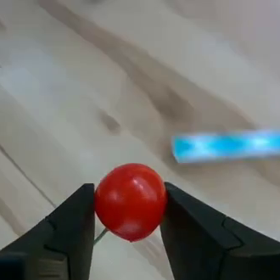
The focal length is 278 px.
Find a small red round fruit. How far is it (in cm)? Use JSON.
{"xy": [130, 202], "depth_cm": 8.6}
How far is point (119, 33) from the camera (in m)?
0.21
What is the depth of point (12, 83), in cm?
24.2
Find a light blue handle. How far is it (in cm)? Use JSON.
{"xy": [276, 142], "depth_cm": 17.1}
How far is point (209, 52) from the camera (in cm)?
19.1
